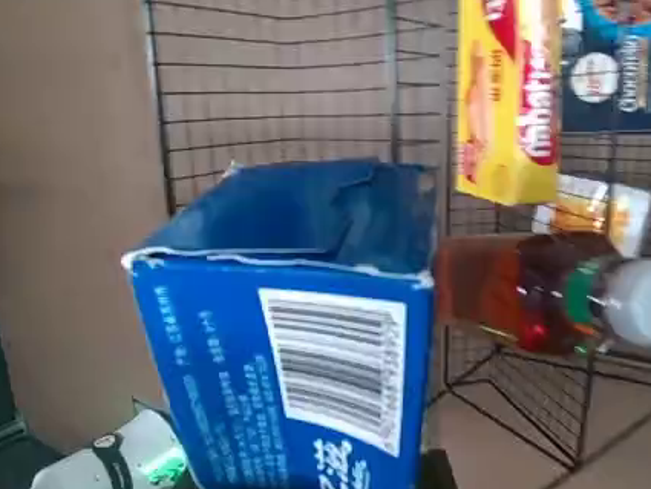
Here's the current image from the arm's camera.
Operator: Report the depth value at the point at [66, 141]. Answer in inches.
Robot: 46.3 inches
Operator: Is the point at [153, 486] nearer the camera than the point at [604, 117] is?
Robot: no
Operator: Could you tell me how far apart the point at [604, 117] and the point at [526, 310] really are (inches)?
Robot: 10.4 inches
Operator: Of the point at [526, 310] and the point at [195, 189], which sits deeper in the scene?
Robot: the point at [195, 189]
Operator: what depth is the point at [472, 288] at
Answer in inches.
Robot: 15.3 inches
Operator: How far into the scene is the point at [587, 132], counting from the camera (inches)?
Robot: 20.9 inches
